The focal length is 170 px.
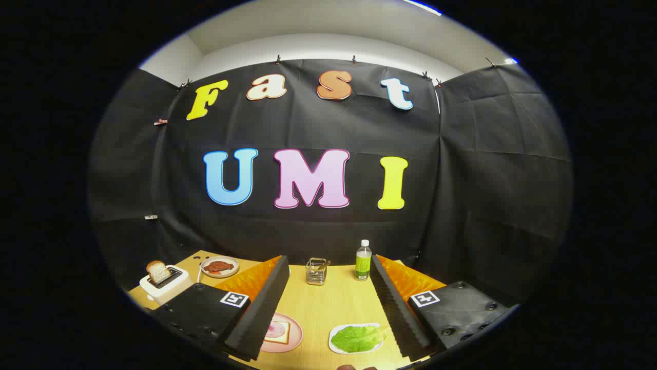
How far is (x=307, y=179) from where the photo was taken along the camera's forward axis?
0.778 meters

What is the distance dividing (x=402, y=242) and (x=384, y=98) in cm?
98.3

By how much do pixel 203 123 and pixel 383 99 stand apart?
108.4 cm

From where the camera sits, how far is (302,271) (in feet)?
2.217

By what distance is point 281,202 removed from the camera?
30.22 inches

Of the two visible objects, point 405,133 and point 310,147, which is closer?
point 310,147

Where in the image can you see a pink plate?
(295, 338)

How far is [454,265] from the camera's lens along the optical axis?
70.6cm

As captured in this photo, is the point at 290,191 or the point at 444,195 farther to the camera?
the point at 444,195

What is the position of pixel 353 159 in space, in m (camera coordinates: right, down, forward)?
(0.102, -0.185, 0.811)

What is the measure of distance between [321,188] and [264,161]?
315 mm

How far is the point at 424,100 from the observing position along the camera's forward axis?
865 millimetres

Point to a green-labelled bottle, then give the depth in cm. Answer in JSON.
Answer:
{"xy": [363, 260], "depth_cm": 58.2}

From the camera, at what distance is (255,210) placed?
2.473 feet

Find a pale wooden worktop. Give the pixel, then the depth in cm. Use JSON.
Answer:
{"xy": [328, 303], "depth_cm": 45.2}

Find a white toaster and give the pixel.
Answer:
[166,285]

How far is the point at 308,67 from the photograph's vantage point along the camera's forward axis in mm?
741

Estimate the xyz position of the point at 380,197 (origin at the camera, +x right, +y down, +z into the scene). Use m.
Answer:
(0.245, 0.034, 0.848)

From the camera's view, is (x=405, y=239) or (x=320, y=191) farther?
(x=405, y=239)

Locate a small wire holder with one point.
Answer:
[316,271]

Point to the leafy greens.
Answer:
[356,338]

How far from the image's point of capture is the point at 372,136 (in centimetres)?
82.3

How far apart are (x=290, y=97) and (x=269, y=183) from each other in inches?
21.29
